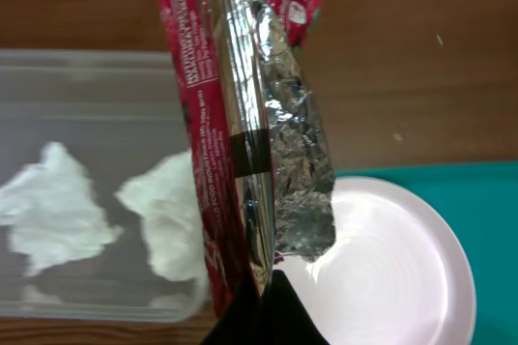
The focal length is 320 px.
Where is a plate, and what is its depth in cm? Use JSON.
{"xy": [387, 293], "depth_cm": 27.1}
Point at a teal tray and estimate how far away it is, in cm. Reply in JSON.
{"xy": [504, 205], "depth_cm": 28.9}
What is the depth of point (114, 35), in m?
0.347
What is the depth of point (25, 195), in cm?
30.5
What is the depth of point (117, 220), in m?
0.295
